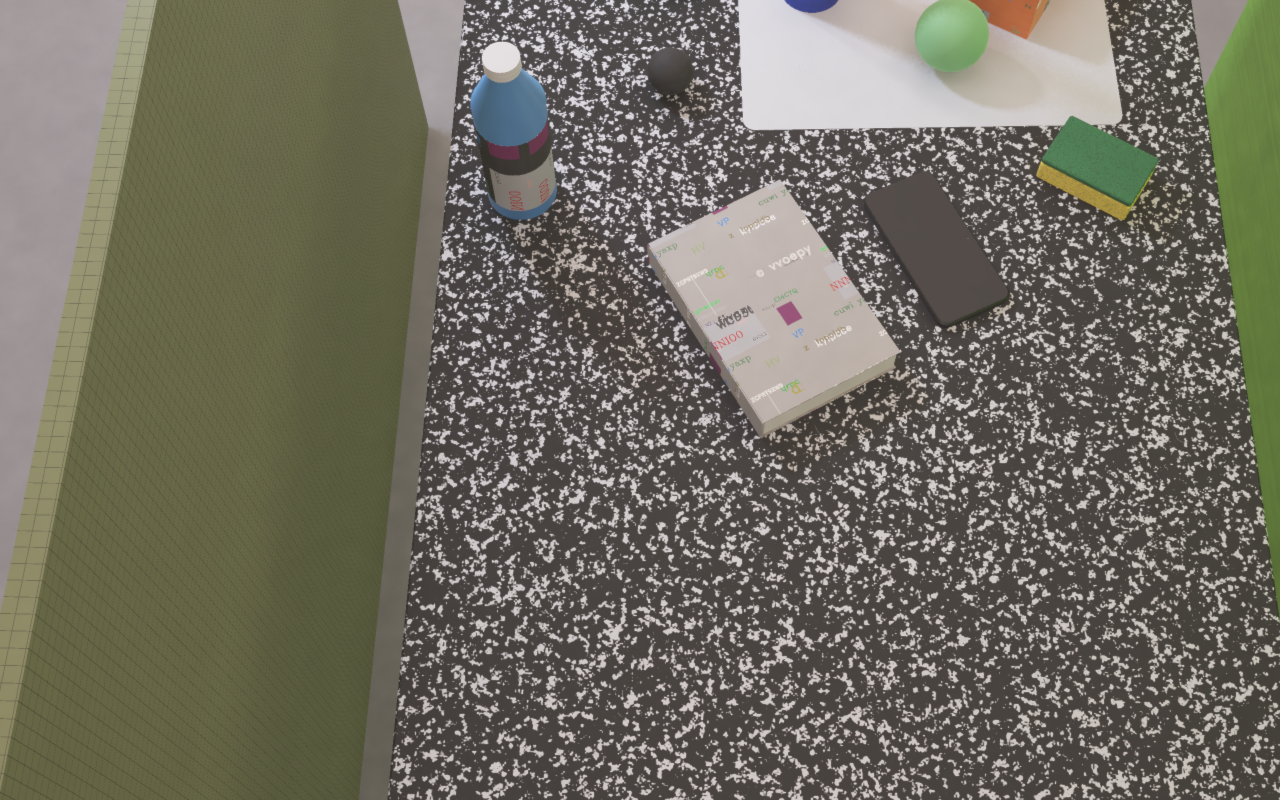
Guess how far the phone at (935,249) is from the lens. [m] 1.39 m
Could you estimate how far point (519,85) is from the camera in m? 1.27 m
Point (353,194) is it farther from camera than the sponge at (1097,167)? yes
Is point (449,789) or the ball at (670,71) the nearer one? point (449,789)
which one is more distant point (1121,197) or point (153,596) point (1121,197)
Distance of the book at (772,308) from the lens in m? 1.34 m
